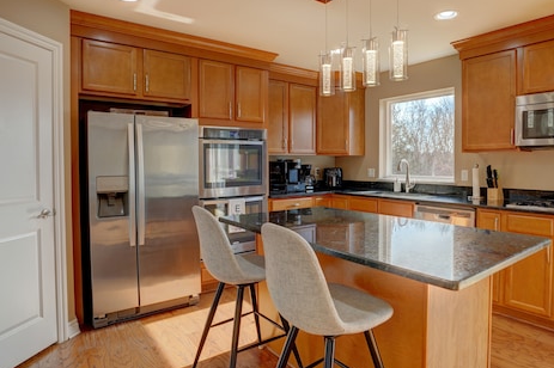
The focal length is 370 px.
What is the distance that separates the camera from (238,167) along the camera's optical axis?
12.0 feet

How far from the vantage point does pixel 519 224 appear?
2711mm

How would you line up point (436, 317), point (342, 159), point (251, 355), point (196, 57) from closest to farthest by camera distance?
point (436, 317), point (251, 355), point (196, 57), point (342, 159)

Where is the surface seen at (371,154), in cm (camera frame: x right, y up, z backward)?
(124, 39, -471)

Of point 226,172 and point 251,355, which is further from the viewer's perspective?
point 226,172

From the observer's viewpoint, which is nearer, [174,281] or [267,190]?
[174,281]

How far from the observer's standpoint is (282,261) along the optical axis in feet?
4.57

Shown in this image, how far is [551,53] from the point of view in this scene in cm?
268

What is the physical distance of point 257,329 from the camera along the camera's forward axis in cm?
232

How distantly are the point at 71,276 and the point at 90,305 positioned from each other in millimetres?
284

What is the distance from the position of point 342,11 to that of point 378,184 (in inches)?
97.4

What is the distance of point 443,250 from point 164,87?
2.71 m

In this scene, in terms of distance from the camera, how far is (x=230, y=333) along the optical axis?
9.06 feet

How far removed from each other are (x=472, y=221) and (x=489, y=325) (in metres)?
1.38

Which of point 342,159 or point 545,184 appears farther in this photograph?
point 342,159

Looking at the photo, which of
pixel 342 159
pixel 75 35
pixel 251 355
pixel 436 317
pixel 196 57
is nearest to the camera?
pixel 436 317

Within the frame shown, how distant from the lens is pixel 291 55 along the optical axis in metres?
3.89

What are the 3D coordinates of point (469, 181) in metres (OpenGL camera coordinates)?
(1.97, 0.03, -3.61)

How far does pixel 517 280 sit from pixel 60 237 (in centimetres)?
339

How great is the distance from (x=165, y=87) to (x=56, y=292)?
1784mm

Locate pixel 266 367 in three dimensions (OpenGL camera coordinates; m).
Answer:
(-0.06, -1.12, -2.31)

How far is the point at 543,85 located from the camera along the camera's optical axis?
8.98 ft

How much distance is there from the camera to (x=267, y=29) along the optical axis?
3093 millimetres
